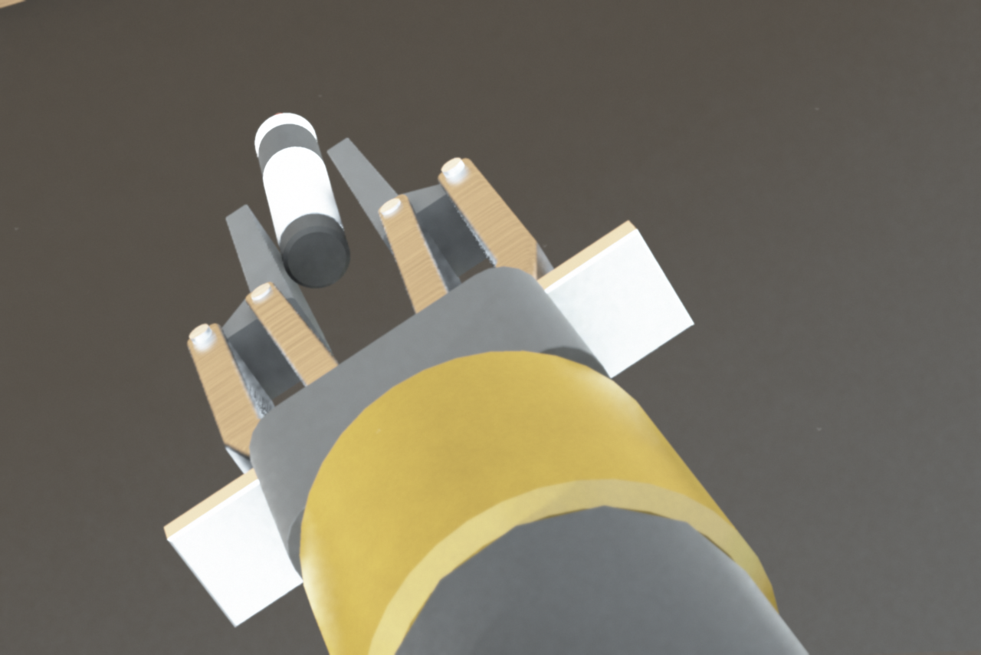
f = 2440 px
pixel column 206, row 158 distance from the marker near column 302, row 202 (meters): 1.88
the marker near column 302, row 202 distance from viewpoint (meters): 0.54
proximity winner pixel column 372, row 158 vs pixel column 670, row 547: pixel column 670, row 547
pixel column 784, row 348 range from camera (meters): 2.12
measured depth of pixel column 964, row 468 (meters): 1.98
